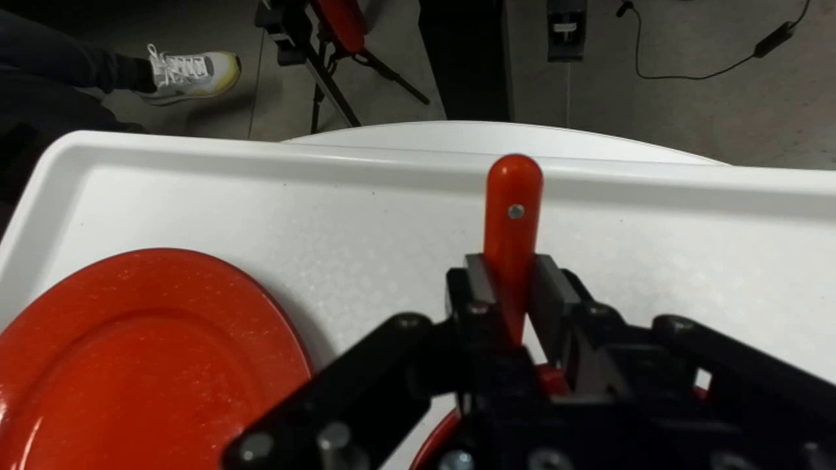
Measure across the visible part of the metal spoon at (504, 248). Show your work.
Actual size: about 1.7 cm
Opposite edges: (483, 246), (534, 251)
Apparent size = sqrt((534 - 483)^2 + (251 - 246)^2) = 51 px
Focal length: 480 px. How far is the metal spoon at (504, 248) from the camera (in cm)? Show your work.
Depth = focal length * actual size / apparent size = 480 * 1.7 / 51 = 16.0 cm
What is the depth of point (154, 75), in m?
1.098
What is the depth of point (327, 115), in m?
1.324
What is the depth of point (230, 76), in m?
1.178
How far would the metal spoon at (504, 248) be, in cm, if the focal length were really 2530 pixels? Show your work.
Depth = focal length * actual size / apparent size = 2530 * 1.7 / 51 = 84.3 cm
